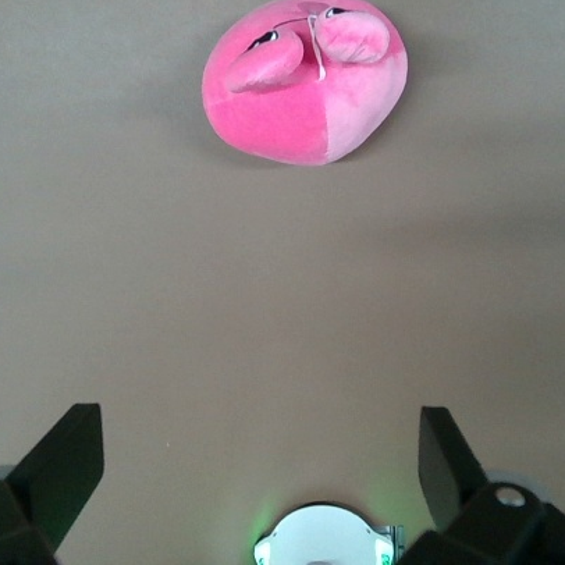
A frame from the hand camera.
The lateral and vertical move bringing the gripper in line with the pink toy is 0.015 meters to the right and 0.164 meters up.
Ignoring sideways offset, the pink toy is ahead of the fingertips along the gripper's axis by 0.278 meters.
